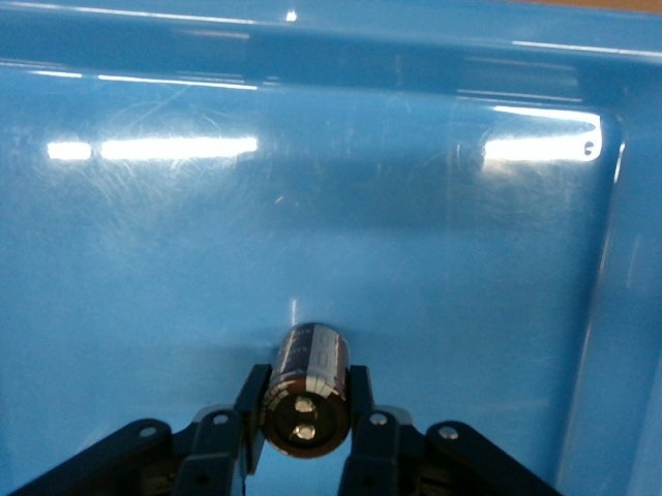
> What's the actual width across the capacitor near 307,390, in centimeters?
2.7 cm
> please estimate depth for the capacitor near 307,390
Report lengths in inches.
5.1 in
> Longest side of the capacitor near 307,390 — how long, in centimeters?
5.2 cm
